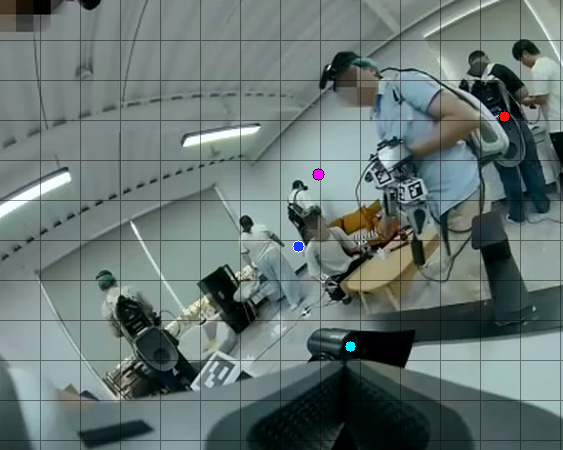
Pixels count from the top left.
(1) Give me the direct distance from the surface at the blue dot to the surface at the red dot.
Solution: 15.0 feet
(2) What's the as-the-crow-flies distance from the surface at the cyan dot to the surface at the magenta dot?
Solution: 13.1 feet
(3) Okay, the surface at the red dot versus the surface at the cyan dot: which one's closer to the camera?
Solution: the surface at the cyan dot
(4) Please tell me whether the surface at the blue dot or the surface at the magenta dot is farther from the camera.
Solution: the surface at the blue dot
